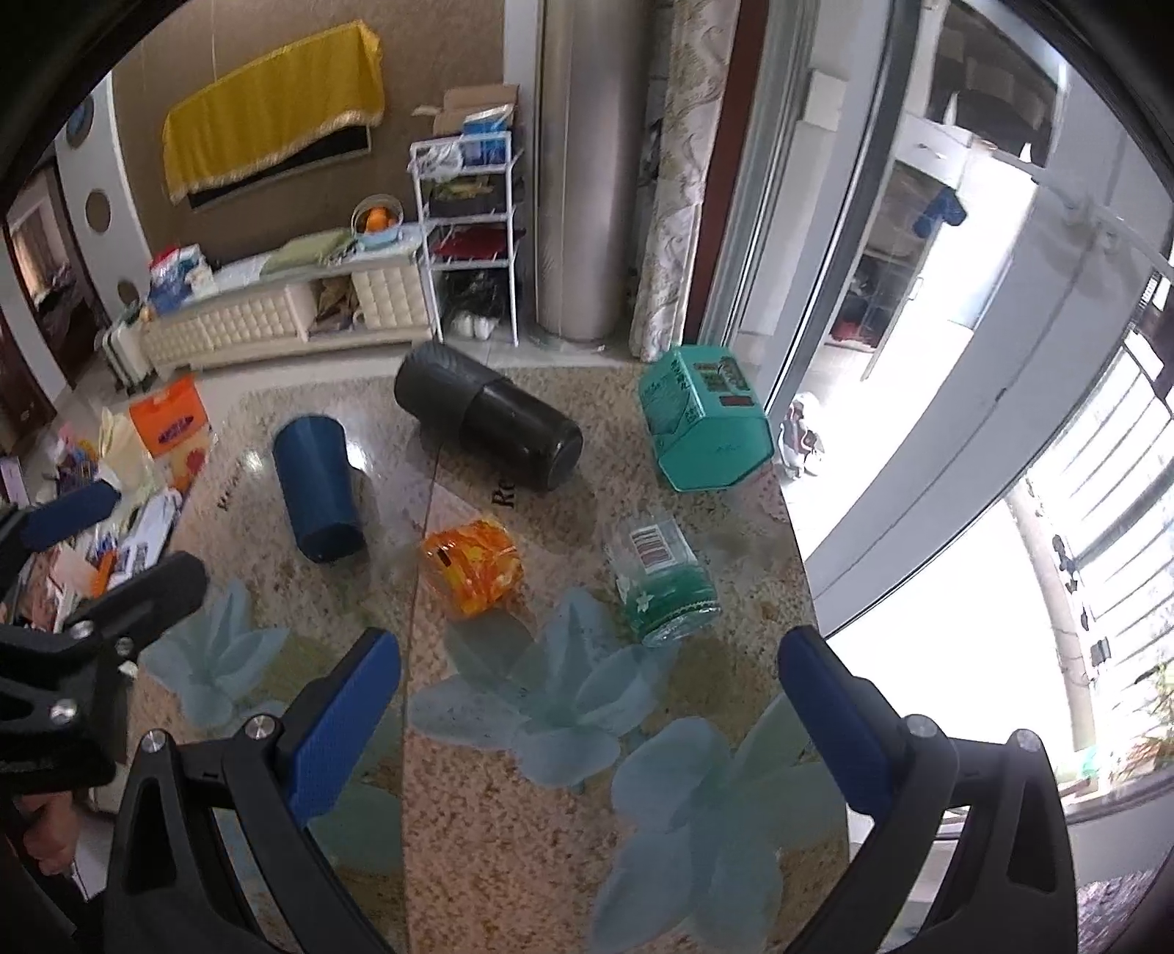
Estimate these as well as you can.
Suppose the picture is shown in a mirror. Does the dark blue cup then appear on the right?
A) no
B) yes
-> B
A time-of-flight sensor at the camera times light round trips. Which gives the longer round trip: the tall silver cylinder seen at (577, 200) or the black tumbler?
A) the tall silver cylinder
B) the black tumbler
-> A
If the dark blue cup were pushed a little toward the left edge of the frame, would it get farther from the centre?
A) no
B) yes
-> B
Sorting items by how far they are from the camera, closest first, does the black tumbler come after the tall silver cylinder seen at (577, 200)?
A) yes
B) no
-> B
